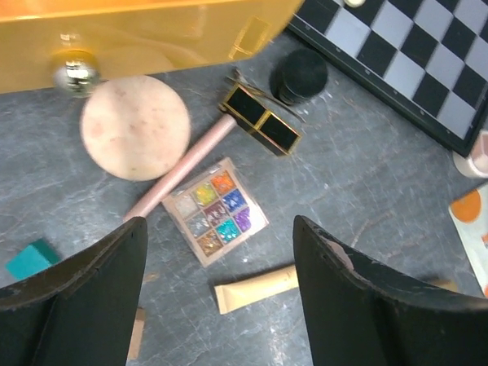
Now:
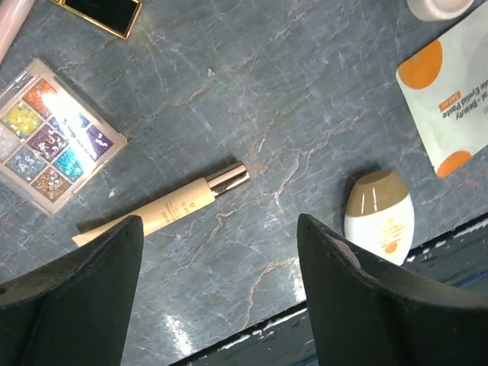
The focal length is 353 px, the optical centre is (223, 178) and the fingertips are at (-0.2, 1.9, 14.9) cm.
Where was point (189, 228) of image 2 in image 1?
[293, 300]
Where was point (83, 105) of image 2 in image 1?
[245, 192]
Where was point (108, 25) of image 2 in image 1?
[280, 145]
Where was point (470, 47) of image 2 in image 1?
out of view
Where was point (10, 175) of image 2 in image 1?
[186, 230]
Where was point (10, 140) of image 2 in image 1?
[193, 206]
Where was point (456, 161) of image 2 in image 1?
out of view
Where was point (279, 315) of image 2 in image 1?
out of view
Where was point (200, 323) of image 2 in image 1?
out of view
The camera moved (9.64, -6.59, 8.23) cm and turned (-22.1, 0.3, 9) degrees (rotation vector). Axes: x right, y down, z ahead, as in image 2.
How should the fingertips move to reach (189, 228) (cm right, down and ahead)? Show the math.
Same point in image 1: (293, 300)
Lens distortion: small
Without the rotation = (293, 300) rotated by (22.1, -0.3, -9) degrees = (295, 148)
Shift in x = 295 - 189 = 106 px
Pixels from centre = 295 - 223 = 72 px
Depth = (focal length × move right - pixels from centre × move ahead) / shift = (353 × 9.64 - 72 × 8.23) / 106 = (3402.92 - 592.56) / 106 = 2810.36 / 106 = 26.5 cm
Right of the camera = (x - centre x) × depth / focal length = (189 - 223) × 26.5 / 353 = -2.6 cm
Down from the camera = (y - centre y) × depth / focal length = (228 - 178) × 26.5 / 353 = 3.8 cm
From the fingertips = (right, down, depth) - fingertips = (-2.6, 3.8, 26.5) - (-0.2, 1.9, 14.9) = (-2.4, 1.9, 11.6) cm
Would the fingertips close on that exact spot? no
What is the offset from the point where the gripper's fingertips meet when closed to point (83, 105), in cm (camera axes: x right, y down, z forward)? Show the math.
Same point in image 1: (245, 192)
Lens distortion: small
Without the rotation = (245, 192) rotated by (22.1, -0.3, -9) degrees = (235, 47)
Shift in x = 235 - 83 = 152 px
Pixels from centre = 235 - 223 = 12 px
Depth = (focal length × move right - pixels from centre × move ahead) / shift = (353 × 9.64 - 12 × 8.23) / 152 = (3402.92 - 98.76) / 152 = 3304.16 / 152 = 21.7 cm
Right of the camera = (x - centre x) × depth / focal length = (83 - 223) × 21.7 / 353 = -8.6 cm
Down from the camera = (y - centre y) × depth / focal length = (105 - 178) × 21.7 / 353 = -4.5 cm
From the fingertips = (right, down, depth) - fingertips = (-8.6, -4.5, 21.7) - (-0.2, 1.9, 14.9) = (-8.4, -6.4, 6.8) cm
Would the fingertips close on that exact spot? no
